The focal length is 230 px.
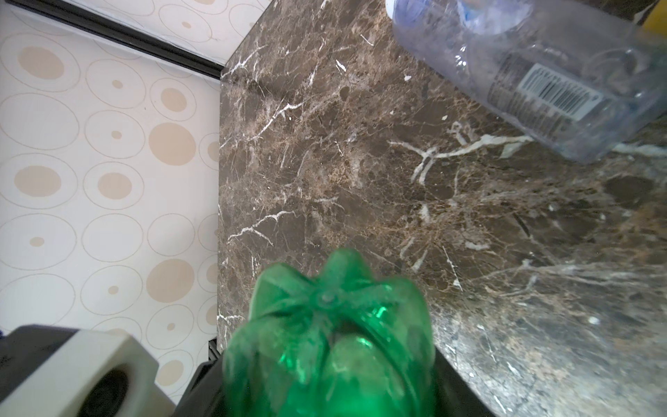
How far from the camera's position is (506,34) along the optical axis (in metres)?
0.122

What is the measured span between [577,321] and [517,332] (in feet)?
0.106

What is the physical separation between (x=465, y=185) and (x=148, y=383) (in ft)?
0.725

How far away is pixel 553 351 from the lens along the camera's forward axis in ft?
0.474

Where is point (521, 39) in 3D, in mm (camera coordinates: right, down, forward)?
(94, -78, 117)

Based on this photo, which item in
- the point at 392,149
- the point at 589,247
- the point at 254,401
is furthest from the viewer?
the point at 392,149

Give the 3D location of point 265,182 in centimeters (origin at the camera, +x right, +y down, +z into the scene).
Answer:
(-12.4, -4.1, 43.2)

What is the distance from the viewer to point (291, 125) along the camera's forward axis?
1.218 feet

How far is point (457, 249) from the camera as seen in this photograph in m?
0.187

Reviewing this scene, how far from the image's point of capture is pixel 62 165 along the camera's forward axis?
0.488 m

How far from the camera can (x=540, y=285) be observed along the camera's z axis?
15.0cm

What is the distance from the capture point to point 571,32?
10.6 cm

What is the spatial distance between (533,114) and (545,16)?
43mm

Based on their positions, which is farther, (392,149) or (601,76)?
(392,149)

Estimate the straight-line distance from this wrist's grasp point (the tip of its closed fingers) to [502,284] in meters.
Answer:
0.140

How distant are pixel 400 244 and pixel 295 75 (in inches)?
11.56

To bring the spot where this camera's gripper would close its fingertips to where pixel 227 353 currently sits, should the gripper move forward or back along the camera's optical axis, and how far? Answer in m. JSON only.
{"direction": "back", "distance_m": 0.021}

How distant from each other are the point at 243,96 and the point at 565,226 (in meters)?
0.559

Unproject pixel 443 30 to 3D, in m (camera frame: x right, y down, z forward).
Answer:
(0.071, -0.106, 0.150)

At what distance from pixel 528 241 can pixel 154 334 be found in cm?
77.1

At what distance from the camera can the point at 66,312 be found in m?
0.486

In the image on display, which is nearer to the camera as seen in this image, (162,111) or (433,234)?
(433,234)

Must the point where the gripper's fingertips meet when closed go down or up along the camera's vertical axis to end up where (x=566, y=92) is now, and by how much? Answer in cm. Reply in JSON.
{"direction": "up", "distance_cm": 9.8}

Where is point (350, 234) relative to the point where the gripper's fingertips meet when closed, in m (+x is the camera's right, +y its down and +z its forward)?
(0.021, -0.020, 0.179)

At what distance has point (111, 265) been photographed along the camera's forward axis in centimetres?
53.4

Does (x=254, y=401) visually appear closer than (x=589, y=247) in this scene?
Yes

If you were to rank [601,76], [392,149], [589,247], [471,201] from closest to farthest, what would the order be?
[601,76], [589,247], [471,201], [392,149]
